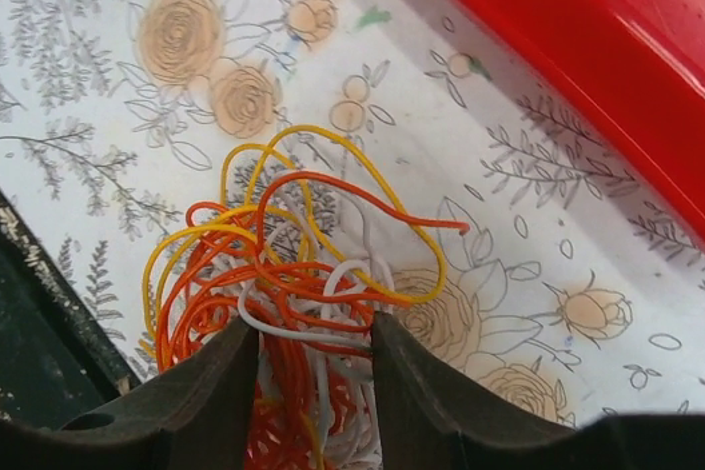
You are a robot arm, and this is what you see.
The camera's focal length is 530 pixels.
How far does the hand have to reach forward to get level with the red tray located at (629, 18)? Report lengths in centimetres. 3.7 centimetres
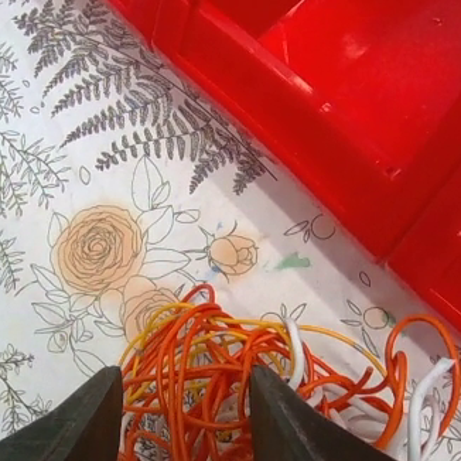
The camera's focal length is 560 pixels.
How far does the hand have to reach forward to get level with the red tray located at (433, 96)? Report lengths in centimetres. 11.1 centimetres
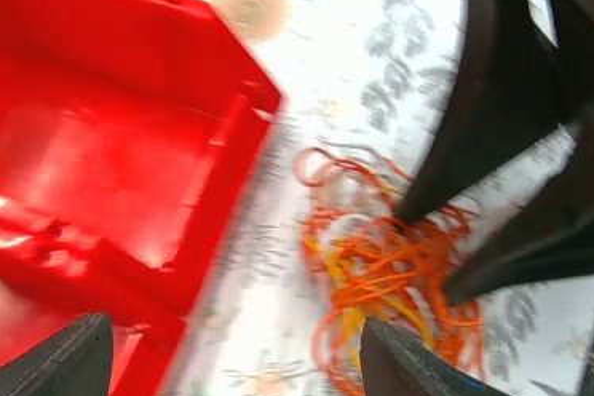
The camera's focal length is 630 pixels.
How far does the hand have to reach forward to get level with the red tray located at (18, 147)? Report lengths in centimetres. 17.0 centimetres
